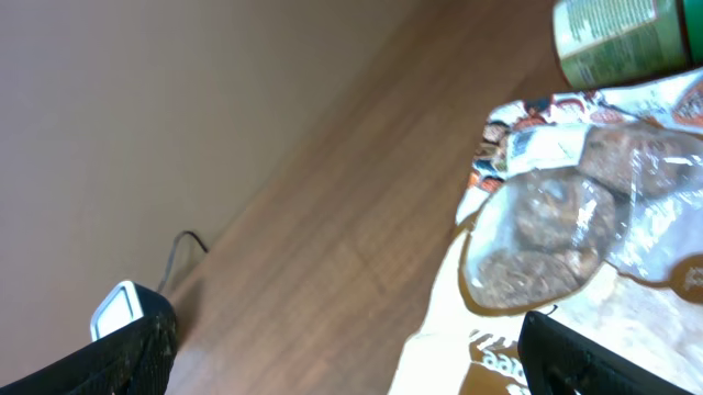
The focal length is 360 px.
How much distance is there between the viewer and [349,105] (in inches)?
21.79

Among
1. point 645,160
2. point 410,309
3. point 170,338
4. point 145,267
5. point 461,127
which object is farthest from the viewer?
point 145,267

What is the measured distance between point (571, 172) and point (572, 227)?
0.031 m

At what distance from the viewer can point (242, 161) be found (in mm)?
588

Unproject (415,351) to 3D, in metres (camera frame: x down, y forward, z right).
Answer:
(0.096, 0.219, 0.042)

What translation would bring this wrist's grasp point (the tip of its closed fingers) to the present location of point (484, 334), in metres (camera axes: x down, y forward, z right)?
(0.043, 0.105, 0.077)

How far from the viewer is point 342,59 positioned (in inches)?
23.33

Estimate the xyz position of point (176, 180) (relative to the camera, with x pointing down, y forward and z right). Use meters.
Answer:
(-0.025, 0.559, -0.270)

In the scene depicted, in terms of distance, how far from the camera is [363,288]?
0.301 meters

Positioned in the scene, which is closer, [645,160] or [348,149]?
[645,160]

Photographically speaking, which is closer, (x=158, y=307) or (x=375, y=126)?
(x=375, y=126)

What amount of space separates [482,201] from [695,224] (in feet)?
0.341

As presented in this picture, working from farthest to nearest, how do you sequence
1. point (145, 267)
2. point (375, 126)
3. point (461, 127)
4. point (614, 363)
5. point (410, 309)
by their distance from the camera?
point (145, 267) > point (375, 126) > point (461, 127) > point (410, 309) > point (614, 363)

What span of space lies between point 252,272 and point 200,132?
0.792ft

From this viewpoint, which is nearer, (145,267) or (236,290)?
(236,290)

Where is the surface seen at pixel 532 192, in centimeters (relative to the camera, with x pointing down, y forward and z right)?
(-0.2, 21.2, 11.0)

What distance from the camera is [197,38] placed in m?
0.503

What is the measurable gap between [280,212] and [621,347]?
406mm

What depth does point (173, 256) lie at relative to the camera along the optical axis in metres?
0.599

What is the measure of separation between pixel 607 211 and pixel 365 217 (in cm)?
20.7

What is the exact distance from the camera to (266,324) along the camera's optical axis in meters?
0.367

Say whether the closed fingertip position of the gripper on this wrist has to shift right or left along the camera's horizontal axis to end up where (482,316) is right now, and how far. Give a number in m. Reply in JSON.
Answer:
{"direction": "right", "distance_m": 0.078}

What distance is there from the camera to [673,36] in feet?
0.642

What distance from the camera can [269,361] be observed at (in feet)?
1.075

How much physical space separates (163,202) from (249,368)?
13.20 inches

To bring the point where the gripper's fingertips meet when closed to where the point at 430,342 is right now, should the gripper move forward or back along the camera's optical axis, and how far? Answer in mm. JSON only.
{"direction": "forward", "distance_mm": 122}

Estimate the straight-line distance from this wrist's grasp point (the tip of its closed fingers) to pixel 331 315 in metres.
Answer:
0.224
